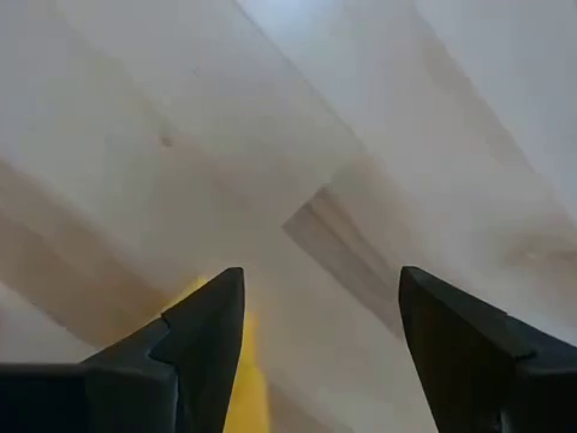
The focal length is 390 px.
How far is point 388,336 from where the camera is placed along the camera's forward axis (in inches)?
6.57

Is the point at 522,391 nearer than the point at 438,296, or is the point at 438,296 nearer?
the point at 522,391

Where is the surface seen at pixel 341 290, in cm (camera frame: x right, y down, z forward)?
(2.2, 3.0, 15.8)

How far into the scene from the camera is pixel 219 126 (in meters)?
0.14

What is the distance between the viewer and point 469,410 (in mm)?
72

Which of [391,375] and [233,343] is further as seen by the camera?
[391,375]

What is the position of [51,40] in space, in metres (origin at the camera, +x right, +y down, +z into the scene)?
(-0.076, -0.056, 0.123)

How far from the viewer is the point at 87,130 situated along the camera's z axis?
0.13 meters

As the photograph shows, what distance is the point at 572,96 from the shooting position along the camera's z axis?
0.471 ft

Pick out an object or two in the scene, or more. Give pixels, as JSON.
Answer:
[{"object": "yellow block", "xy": [250, 401]}]

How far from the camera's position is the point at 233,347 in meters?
0.09

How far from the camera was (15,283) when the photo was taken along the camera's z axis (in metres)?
0.14

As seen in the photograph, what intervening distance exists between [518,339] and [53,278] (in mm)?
151

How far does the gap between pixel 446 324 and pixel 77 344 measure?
0.14 m

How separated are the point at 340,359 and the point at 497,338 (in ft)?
0.36

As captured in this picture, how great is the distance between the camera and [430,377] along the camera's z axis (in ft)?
0.28

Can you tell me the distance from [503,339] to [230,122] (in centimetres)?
10.5

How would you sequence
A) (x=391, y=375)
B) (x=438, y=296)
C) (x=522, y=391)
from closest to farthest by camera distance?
1. (x=522, y=391)
2. (x=438, y=296)
3. (x=391, y=375)
